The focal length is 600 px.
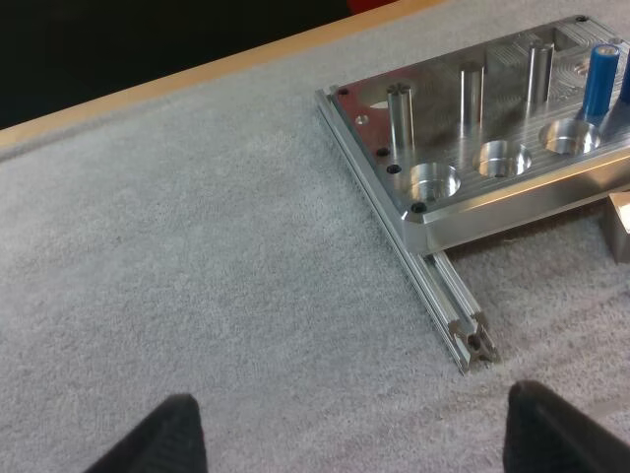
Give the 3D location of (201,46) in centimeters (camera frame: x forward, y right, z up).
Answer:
(98.5, -20.5, 32.8)

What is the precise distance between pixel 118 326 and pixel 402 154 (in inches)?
9.54

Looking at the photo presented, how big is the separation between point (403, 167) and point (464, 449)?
0.19 m

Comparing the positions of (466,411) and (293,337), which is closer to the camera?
(466,411)

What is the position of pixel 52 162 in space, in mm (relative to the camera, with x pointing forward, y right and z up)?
(612, -278, 87)

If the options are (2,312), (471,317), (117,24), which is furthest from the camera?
(117,24)

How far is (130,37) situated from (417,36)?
493 millimetres

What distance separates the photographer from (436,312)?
1.262 ft

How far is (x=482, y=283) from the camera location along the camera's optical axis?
0.42 m

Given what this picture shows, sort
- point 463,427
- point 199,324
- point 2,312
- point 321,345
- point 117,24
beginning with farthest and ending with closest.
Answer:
1. point 117,24
2. point 2,312
3. point 199,324
4. point 321,345
5. point 463,427

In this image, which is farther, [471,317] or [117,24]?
[117,24]

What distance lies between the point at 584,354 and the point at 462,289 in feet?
0.27

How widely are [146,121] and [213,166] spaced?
4.96 inches

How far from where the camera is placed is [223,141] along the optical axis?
590mm

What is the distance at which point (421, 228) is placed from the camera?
39.4cm

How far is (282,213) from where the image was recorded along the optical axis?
500 mm

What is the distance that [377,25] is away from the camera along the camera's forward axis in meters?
0.71

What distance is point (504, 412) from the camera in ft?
1.14

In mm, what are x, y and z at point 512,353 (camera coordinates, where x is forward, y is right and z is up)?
(373, 115, -65)

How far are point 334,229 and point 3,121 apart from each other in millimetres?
683

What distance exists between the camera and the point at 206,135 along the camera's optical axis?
1.978 ft

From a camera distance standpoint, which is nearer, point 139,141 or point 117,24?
point 139,141

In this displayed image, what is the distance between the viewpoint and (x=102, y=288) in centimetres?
47.2
